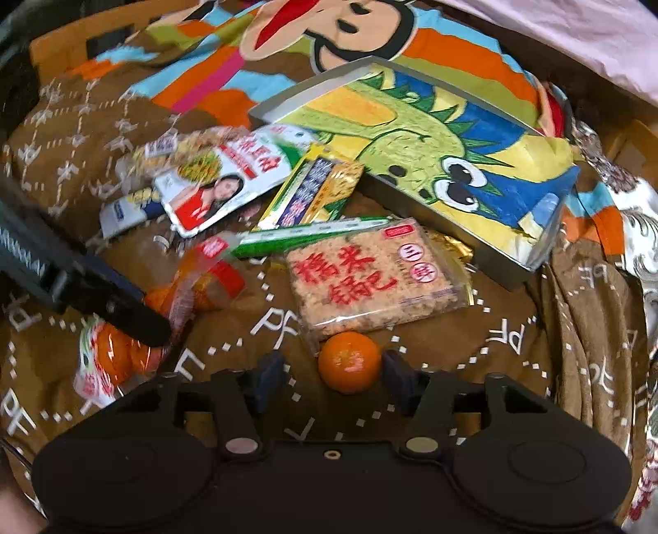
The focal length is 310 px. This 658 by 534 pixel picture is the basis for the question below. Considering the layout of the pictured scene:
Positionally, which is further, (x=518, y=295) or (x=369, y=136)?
(x=369, y=136)

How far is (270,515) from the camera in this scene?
3.8cm

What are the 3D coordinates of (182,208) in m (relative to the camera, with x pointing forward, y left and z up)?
(0.219, 0.119, 0.059)

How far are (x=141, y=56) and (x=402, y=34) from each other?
0.470 metres

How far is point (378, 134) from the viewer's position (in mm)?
339

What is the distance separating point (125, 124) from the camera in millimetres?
290

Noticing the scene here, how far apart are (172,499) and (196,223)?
213 mm

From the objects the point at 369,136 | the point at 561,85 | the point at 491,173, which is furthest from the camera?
the point at 561,85

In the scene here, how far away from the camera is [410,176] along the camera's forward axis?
301mm

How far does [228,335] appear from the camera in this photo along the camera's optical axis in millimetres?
171

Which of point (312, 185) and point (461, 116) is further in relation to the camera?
point (461, 116)

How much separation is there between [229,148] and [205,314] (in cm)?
16.3

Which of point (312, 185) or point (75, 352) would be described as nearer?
point (75, 352)

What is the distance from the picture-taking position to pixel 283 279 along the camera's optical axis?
20.3 centimetres

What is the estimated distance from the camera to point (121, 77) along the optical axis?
312 millimetres

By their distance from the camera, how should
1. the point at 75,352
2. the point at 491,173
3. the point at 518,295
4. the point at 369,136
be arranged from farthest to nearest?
1. the point at 369,136
2. the point at 491,173
3. the point at 518,295
4. the point at 75,352

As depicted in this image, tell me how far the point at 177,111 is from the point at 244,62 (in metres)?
0.159

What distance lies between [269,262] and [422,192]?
172 millimetres

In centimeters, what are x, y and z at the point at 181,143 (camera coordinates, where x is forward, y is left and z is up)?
(25.2, 14.9, 13.7)

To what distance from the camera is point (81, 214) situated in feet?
0.664

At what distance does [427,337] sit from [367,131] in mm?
272

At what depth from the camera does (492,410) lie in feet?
0.210

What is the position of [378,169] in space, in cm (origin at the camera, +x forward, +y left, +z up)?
(30.6, -4.8, 12.0)
